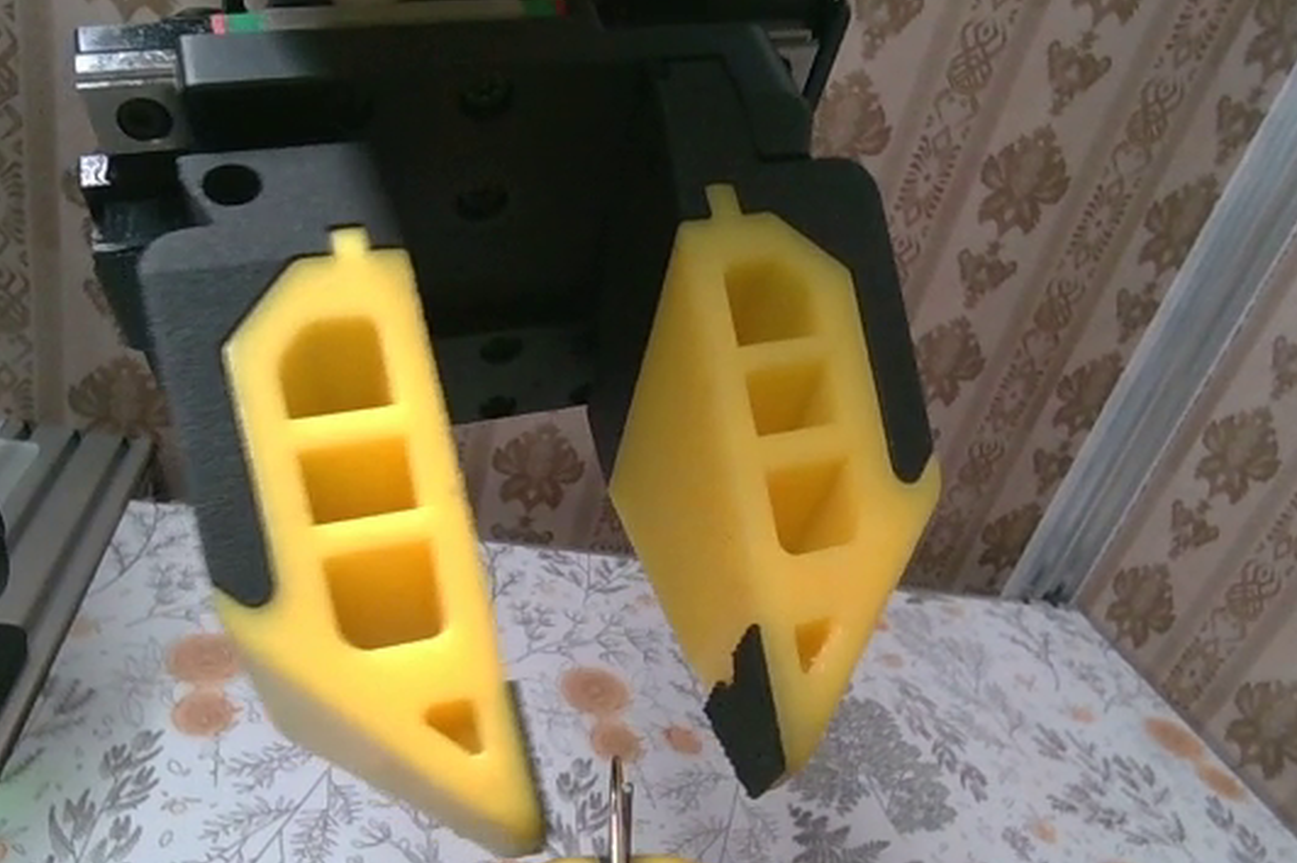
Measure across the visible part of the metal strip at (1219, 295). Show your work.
Real span ≈ 5.6 cm
Edge pixels: (1179, 273), (1247, 311)
Span in the image = √((1247 − 1179)² + (311 − 273)²) = 78 px
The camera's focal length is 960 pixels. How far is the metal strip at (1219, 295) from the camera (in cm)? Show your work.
Depth = focal length × real span / span in the image = 960 × 5.6 / 78 = 68.9 cm
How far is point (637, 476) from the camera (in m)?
0.14
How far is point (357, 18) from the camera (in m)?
0.11
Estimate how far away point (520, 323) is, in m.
0.15
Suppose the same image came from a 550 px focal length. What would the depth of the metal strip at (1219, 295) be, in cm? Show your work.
Depth = focal length × real span / span in the image = 550 × 5.6 / 78 = 39.5 cm
